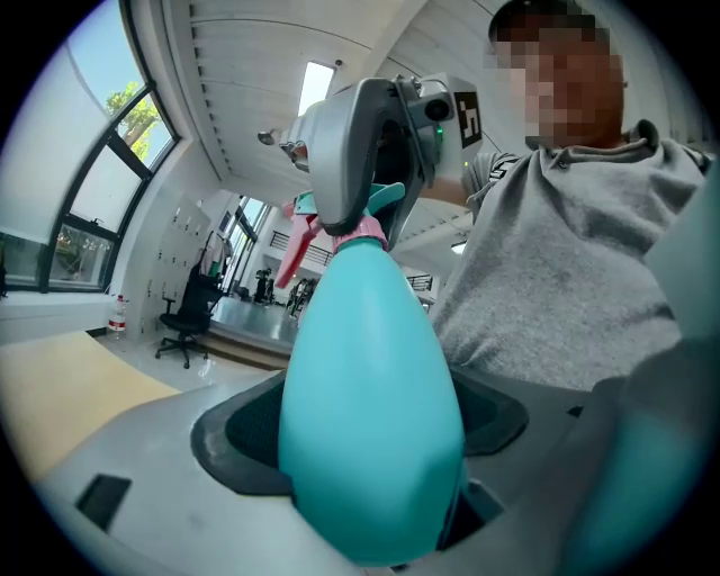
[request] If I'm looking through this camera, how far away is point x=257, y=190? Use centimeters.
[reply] 256.4
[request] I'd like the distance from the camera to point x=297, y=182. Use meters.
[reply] 2.379
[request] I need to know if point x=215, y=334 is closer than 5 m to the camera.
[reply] yes
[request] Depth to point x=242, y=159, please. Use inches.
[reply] 77.3
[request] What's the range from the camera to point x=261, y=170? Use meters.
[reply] 2.199
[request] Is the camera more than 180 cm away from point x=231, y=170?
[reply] yes
